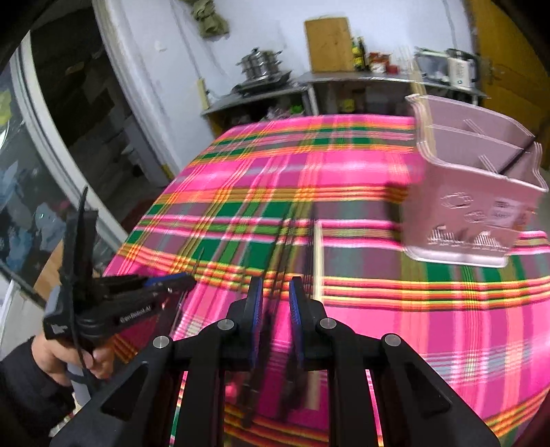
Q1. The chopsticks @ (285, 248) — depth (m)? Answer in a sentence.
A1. The chopsticks @ (285, 248) lie at roughly 0.241 m from the camera.

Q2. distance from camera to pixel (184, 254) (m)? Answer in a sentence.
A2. In camera coordinates, pixel (184, 254) has a depth of 0.280 m.

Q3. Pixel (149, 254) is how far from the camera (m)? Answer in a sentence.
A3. The camera's distance to pixel (149, 254) comes out to 0.302 m.

